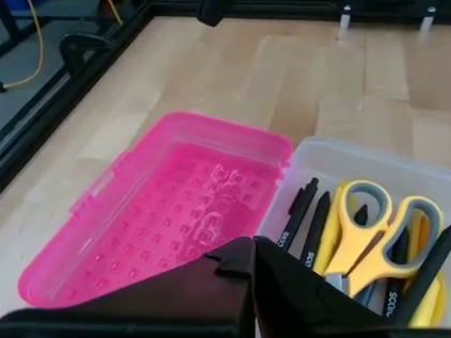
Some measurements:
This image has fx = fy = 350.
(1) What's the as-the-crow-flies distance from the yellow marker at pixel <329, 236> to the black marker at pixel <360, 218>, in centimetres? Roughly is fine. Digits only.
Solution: 3
